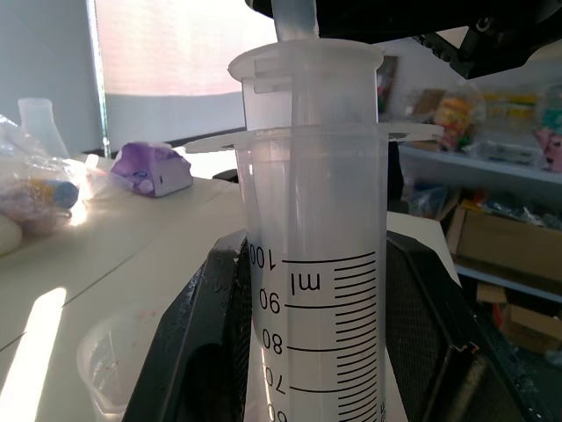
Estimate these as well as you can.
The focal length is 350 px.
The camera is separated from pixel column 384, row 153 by 8.3 centimeters.
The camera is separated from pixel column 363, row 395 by 8.6 centimeters.
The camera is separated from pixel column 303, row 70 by 7.6 centimeters.
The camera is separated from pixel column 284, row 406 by 8.7 centimeters.
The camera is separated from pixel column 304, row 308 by 8.0 centimeters.
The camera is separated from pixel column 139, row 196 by 59.1 centimeters.
